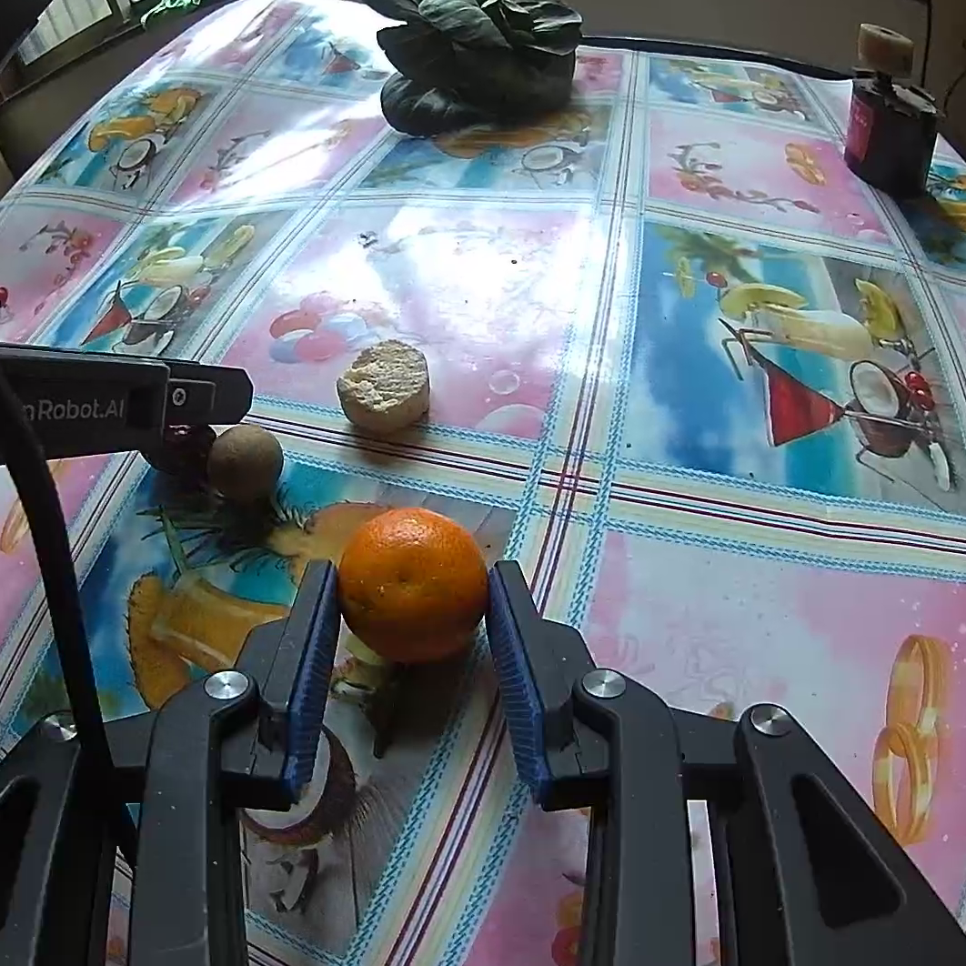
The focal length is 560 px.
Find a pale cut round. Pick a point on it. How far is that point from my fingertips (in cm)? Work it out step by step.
Where the fingertips would meet: at (408, 591), depth: about 12.9 cm
Pale cut round: at (386, 384), depth: about 16.6 cm
Ahead = object depth - fingertip depth = 16.6 - 12.9 = 3.7 cm
Right of the fingertips: about -0.6 cm
Down from the fingertips: about -5.2 cm
Total distance = sqrt(ahead^2 + right^2 + down^2) = sqrt(3.7^2 + (-0.6)^2 + (-5.2)^2) = 6.4 cm
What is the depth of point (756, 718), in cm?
6.3
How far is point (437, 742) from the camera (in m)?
0.115
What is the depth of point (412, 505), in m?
0.156
